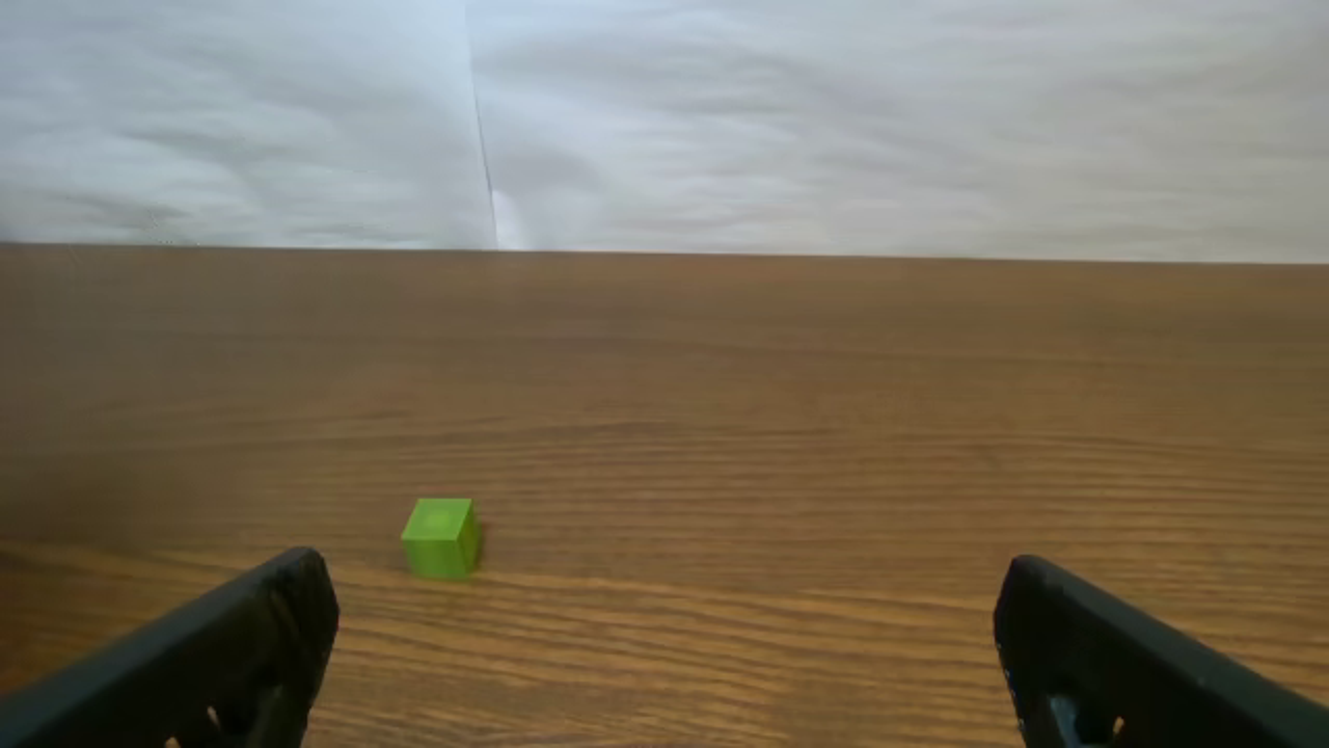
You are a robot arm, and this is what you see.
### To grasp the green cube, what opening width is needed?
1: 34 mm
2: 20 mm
1

